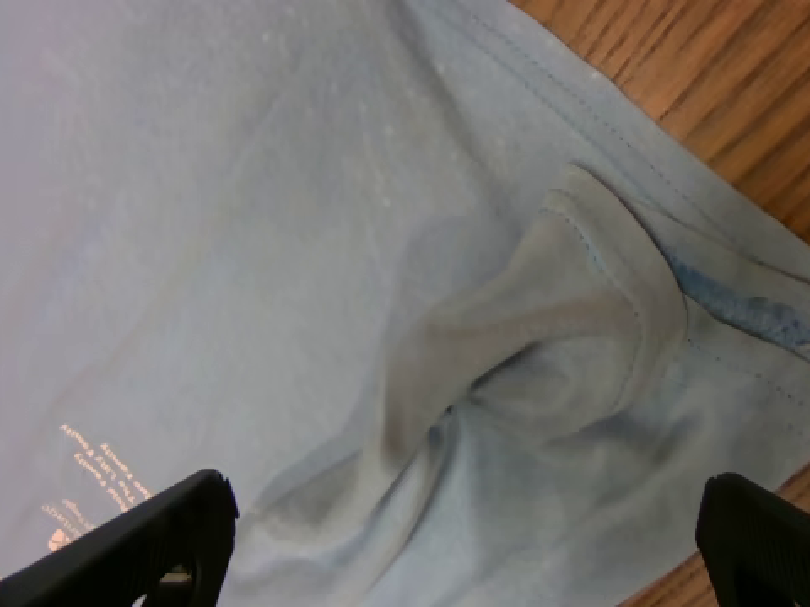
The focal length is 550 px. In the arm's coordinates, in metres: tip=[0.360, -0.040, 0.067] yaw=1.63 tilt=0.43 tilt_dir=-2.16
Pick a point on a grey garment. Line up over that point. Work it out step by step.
Grey garment: at (240, 174)
Where the gripper would land: (552, 378)
Gap right in the picture ≈ -0.116 m
Gap up in the picture ≈ 0.061 m
Picture right, in the arm's axes = (cos(yaw), sin(yaw)) = (cos(1.63), sin(1.63)) = (-0.059, 0.998)
Picture up, in the arm's axes = (-sin(yaw), cos(yaw)) = (-0.998, -0.059)
Move = gap right · picture right + gap up · picture up = -0.116 · (-0.059, 0.998) + 0.061 · (-0.998, -0.059) = (-0.054, -0.119) m
New position = tip + move = (0.360, -0.040) + (-0.054, -0.119) = (0.306, -0.159) m
Length of the move = √((-0.054)² + (-0.119)²) = 0.131 m
Lined up before moving (within 0.02 m)? 0.131 ≥ 0.02, so no
